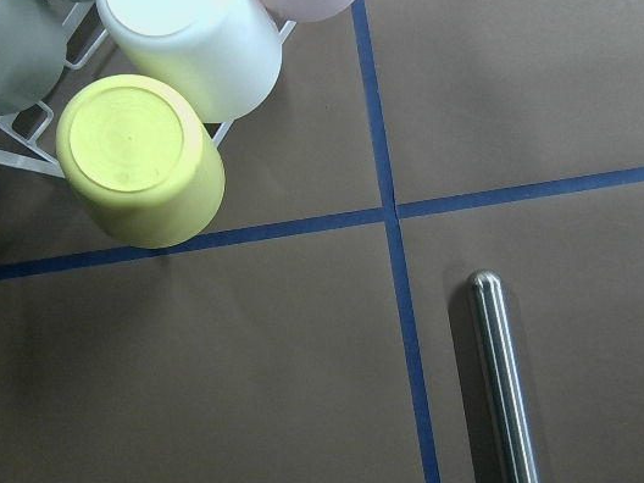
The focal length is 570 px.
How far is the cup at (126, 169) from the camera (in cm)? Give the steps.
Actual size: about 5.8 cm
Edges: (78, 198), (201, 124)
Size in pixels = sqrt((201 - 78)^2 + (198 - 124)^2) = 144 px
Depth = focal length * actual size / size in pixels = 570 * 5.8 / 144 = 23.0 cm
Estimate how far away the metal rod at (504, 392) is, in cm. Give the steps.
Actual size: about 1.9 cm
Edges: (491, 395), (521, 389)
Size in pixels = sqrt((521 - 491)^2 + (395 - 389)^2) = 31 px
Depth = focal length * actual size / size in pixels = 570 * 1.9 / 31 = 34.9 cm
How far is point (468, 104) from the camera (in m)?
0.385
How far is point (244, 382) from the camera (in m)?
0.378
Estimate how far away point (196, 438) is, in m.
0.376
